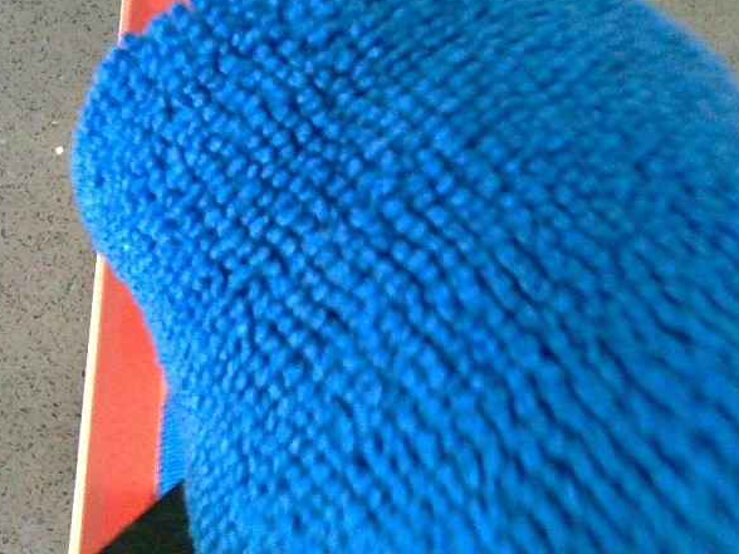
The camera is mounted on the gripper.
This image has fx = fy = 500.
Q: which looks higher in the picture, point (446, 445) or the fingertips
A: The fingertips.
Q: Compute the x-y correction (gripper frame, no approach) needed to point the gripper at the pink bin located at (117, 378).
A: 123 millimeters left, then 88 millimeters down.
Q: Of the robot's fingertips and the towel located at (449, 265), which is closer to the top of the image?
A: The towel located at (449, 265).
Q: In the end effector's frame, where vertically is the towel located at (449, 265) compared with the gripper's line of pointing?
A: 38 millimeters up.
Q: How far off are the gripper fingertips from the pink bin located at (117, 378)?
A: 175 millimeters.
